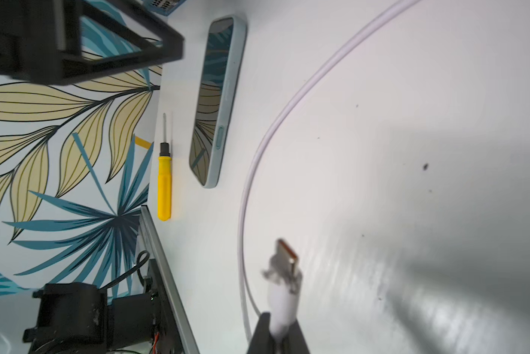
How far away is the phone at (x=215, y=100) from the hand's fingertips? Measure in centimetres. Answer: 19.1 centimetres
